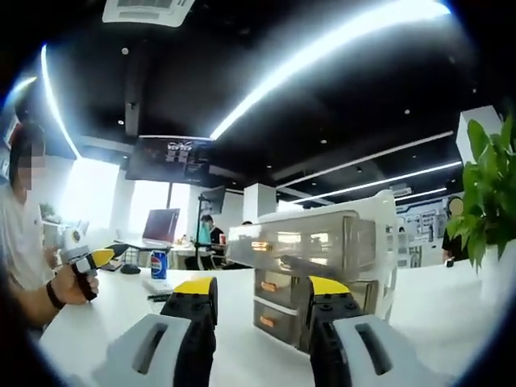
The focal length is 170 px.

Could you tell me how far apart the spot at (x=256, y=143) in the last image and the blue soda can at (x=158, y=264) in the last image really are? 3.00 metres.
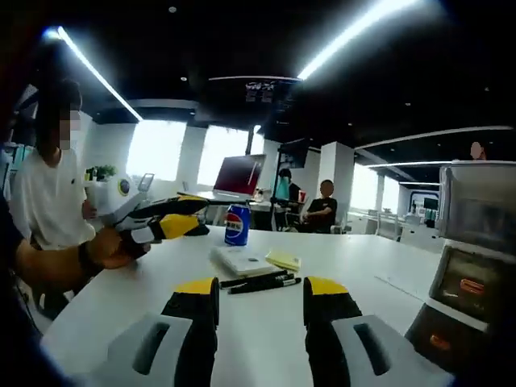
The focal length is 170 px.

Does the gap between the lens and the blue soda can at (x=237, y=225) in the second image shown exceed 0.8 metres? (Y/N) N.
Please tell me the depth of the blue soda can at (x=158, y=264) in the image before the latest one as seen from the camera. 0.51 metres.
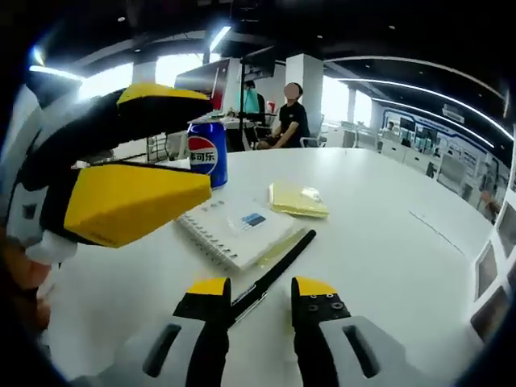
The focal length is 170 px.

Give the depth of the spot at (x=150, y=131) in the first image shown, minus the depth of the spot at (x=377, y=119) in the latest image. -1.41 metres.
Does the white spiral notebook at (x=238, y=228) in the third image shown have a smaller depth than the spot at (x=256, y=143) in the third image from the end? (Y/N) Y.
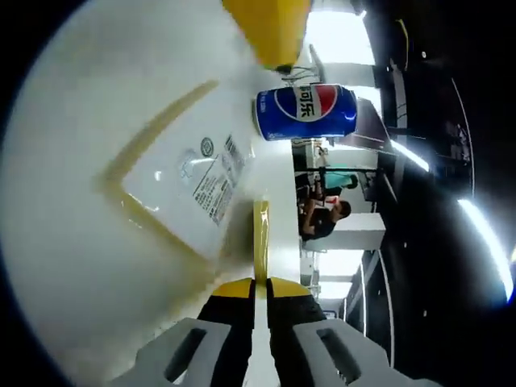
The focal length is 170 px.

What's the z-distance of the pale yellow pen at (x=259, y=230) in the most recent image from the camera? 0.13 metres.
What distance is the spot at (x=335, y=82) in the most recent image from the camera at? 2.89 metres.
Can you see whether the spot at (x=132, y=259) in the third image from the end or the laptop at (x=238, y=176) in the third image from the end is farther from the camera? The laptop at (x=238, y=176) in the third image from the end.
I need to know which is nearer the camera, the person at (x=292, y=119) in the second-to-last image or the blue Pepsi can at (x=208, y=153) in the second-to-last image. The blue Pepsi can.
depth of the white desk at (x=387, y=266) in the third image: 0.14 metres.
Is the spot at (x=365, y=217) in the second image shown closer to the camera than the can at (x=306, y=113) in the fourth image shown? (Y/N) N.
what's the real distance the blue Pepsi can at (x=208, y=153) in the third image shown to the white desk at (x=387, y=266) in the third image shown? 0.28 metres.
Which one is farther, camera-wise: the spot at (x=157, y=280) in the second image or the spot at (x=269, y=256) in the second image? The spot at (x=269, y=256) in the second image.
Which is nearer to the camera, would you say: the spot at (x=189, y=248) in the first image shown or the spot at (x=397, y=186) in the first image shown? The spot at (x=189, y=248) in the first image shown.
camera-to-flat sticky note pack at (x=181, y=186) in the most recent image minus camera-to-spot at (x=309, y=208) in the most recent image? -1.82 metres.
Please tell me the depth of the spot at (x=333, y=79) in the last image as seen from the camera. 2.87 metres.
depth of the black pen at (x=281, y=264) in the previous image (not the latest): 0.15 metres.
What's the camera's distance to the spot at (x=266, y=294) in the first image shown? 0.26 metres.
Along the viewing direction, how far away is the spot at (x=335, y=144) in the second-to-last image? 2.70 metres.
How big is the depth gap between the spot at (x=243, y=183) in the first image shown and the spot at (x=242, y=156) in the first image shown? 1.24 metres.
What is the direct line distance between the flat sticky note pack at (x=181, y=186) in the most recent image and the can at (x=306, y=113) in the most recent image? 0.14 metres.
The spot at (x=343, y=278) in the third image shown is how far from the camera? 0.13 metres.
